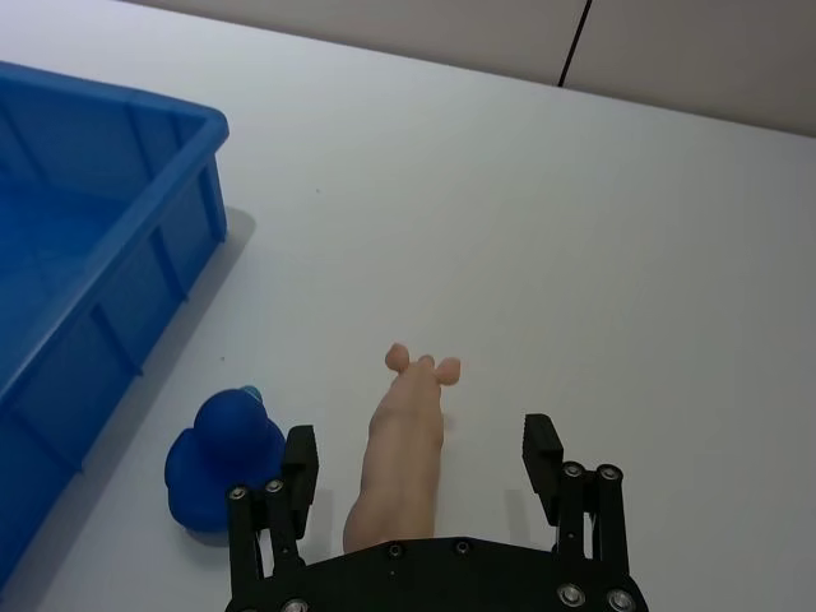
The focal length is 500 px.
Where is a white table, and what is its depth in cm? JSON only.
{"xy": [663, 255], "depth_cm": 33.8}
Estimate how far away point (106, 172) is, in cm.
28.4
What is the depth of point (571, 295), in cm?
30.6
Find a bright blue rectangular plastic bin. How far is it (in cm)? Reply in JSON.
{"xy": [120, 300], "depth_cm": 20.5}
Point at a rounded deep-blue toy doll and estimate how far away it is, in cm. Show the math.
Position in the image: (226, 469)
Endpoints: (171, 513), (265, 412)
Apparent size = √((265 - 171)² + (513 - 412)²) = 138 px
Real size ≈ 4.9 cm
Distance = focal length · real size / apparent size = 500 · 4.9 / 138 = 17.8 cm
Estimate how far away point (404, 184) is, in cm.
35.2
